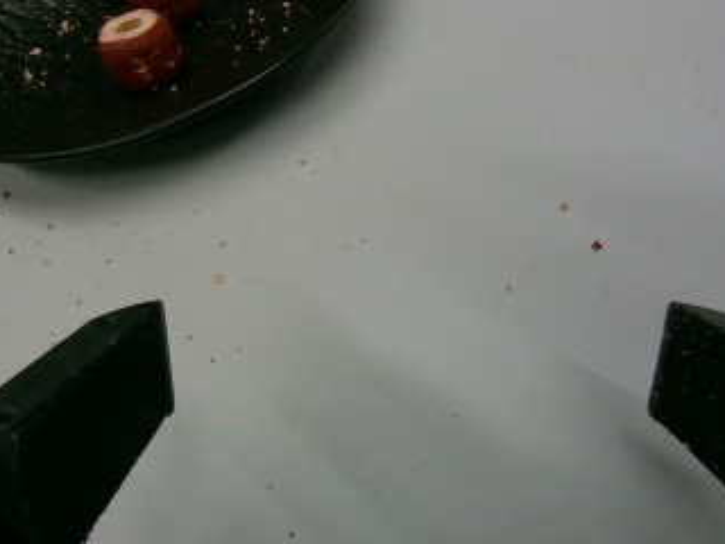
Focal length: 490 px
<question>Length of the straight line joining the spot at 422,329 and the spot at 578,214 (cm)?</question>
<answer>5.6 cm</answer>
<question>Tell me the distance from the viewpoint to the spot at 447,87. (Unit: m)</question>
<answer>0.176 m</answer>
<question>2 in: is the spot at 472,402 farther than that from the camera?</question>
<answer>yes</answer>
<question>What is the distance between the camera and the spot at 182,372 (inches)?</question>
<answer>5.2 in</answer>
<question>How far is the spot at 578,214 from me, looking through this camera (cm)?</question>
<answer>13.7 cm</answer>
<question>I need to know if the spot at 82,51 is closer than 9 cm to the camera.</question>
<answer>no</answer>
